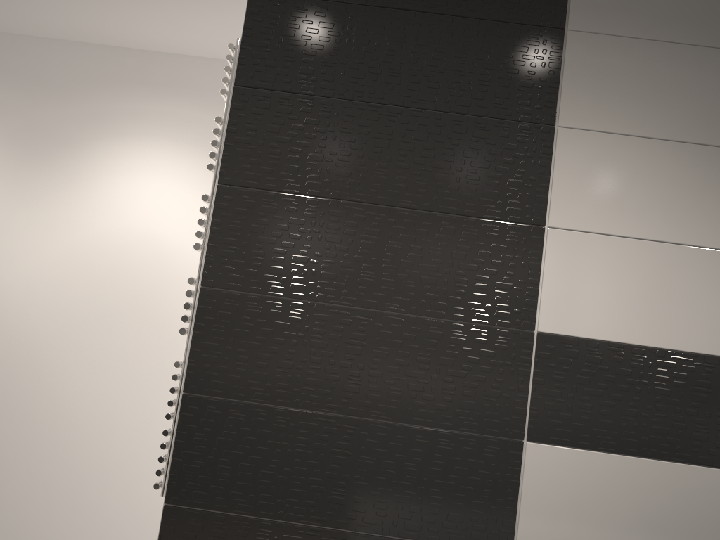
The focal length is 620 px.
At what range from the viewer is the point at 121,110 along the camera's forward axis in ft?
9.71

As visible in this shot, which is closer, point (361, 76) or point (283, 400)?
point (283, 400)

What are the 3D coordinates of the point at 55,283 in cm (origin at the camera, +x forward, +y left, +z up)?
(286, 140, -16)

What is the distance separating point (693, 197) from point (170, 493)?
157cm

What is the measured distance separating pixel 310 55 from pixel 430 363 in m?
0.90

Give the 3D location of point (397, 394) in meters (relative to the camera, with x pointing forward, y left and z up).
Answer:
(1.61, -0.10, -0.38)

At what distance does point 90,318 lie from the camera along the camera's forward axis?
284cm

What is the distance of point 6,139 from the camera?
2951 millimetres

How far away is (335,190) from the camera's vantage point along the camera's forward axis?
168 centimetres

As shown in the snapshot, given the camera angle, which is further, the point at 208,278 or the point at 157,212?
the point at 157,212

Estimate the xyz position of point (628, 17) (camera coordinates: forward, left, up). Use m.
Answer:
(1.73, -0.75, 0.64)

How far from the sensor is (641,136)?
1.69m

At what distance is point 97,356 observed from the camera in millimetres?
2818

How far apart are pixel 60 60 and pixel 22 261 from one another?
982 mm

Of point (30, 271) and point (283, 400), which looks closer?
point (283, 400)

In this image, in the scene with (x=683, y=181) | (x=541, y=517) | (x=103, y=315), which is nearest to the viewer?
(x=541, y=517)

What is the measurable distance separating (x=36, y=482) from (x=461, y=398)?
214cm

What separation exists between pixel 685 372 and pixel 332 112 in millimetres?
1154

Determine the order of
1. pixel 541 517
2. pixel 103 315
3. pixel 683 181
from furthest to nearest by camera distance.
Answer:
pixel 103 315, pixel 683 181, pixel 541 517

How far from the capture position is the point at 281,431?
1.60 metres

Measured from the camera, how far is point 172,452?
1.61 m

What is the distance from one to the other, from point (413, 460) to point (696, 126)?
46.1 inches

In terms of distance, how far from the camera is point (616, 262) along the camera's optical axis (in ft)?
5.40
